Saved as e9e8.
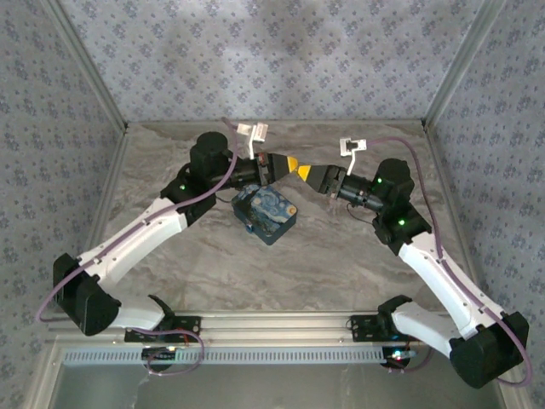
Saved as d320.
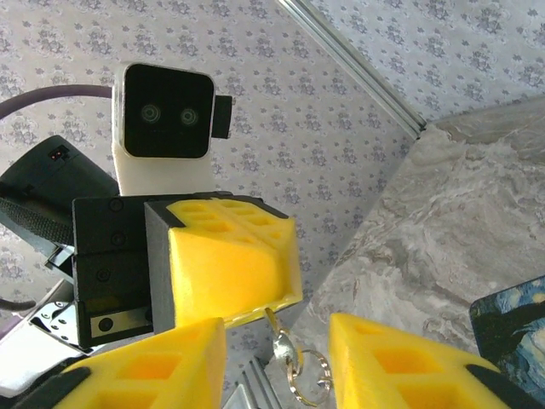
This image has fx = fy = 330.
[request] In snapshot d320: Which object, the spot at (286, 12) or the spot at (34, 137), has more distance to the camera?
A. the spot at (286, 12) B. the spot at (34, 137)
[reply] A. the spot at (286, 12)
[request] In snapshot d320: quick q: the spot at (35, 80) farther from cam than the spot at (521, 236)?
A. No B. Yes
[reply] B. Yes
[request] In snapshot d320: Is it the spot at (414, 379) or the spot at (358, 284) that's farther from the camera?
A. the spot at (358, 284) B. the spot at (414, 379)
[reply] A. the spot at (358, 284)
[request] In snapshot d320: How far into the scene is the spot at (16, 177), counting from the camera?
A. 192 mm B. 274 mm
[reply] A. 192 mm
